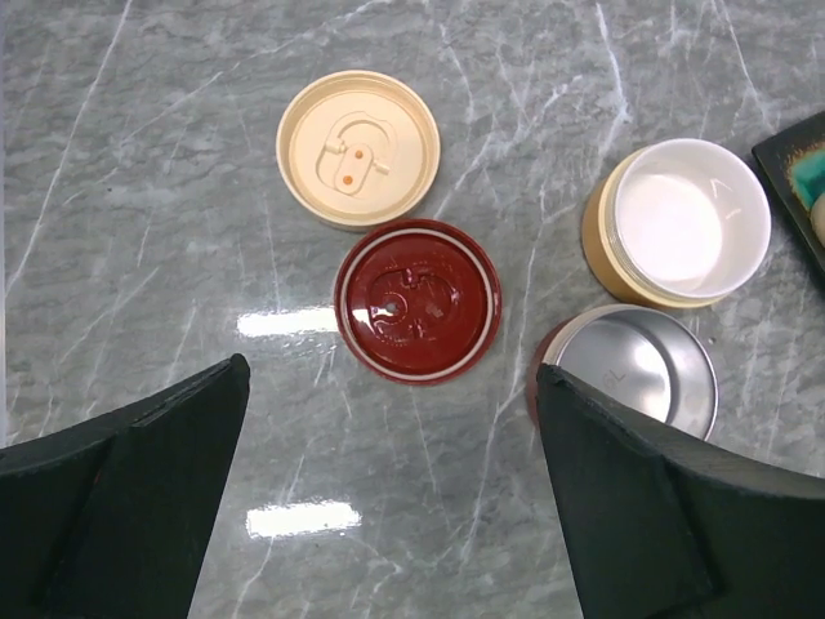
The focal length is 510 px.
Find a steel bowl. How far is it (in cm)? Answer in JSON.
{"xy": [632, 351], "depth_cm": 36.4}
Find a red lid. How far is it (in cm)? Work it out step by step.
Pixel: (417, 286)
Edge pixels: (335, 301), (500, 301)
Size in the image = 500 − 335 = 165 px
True size ≈ 11.7 cm
Distance = focal length × true size ÷ size in the image = 510 × 11.7 ÷ 165 = 36.2 cm
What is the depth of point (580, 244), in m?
0.383
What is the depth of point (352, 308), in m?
0.357
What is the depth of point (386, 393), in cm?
36.1
